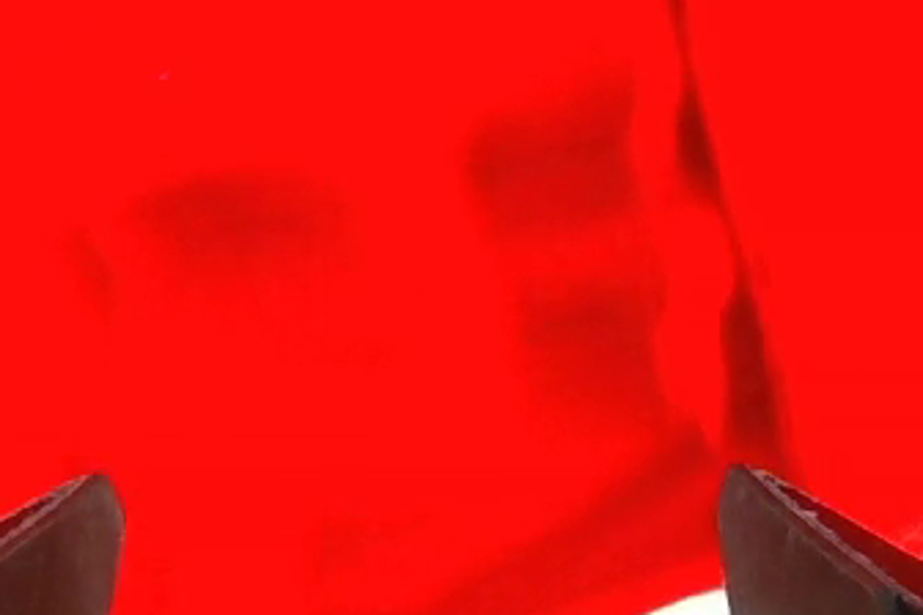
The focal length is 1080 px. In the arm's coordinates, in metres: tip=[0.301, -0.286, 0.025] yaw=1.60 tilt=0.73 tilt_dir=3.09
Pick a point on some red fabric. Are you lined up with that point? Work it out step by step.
Red fabric: at (177, 91)
Where the gripper would land, going straight down: (412, 494)
Gap right in the picture ≈ -0.030 m
Gap up in the picture ≈ 0.055 m
Picture right, in the arm's axes = (cos(yaw), sin(yaw)) = (cos(1.60), sin(1.60)) = (-0.029, 1.000)
Picture up, in the arm's axes = (-sin(yaw), cos(yaw)) = (-1.000, -0.029)
Move = gap right × picture right + gap up × picture up = -0.030 × (-0.029, 1.000) + 0.055 × (-1.000, -0.029) = (-0.054, -0.032) m
New position = tip + move = (0.301, -0.286) + (-0.054, -0.032) = (0.247, -0.318) m
Length of the move = √((-0.054)² + (-0.032)²) = 0.063 m
Lined up (within 0.02 m)? 0.063 ≥ 0.02, so no
